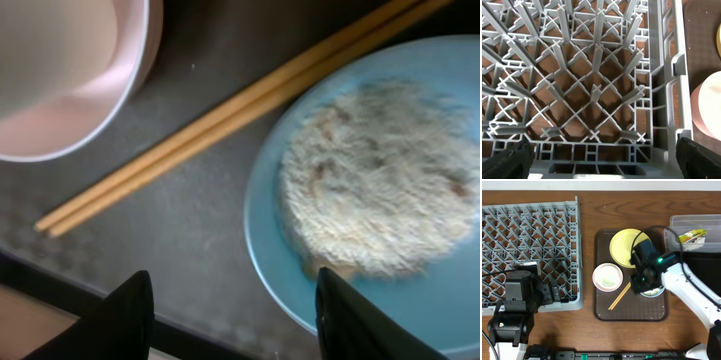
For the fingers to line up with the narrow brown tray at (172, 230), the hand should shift 32 mm left.
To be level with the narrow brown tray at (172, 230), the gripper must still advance 85 mm.
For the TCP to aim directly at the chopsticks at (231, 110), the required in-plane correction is 1 mm right and 36 mm up.
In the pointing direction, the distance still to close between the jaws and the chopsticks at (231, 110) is 84 mm.
